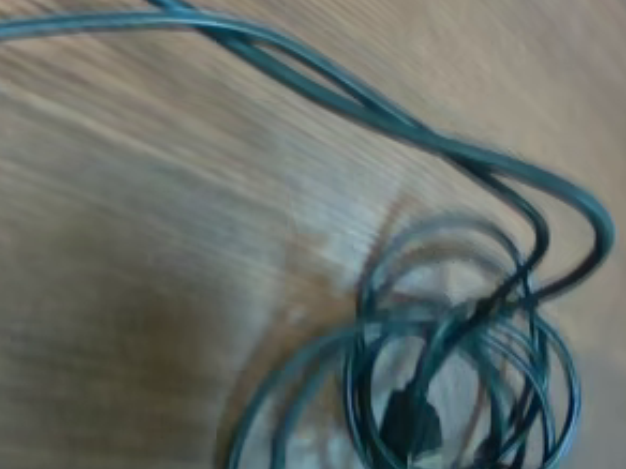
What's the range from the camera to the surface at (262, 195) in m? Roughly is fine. 0.20m
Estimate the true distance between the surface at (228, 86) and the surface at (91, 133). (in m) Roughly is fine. 0.04m
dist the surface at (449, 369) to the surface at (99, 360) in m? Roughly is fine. 0.15m
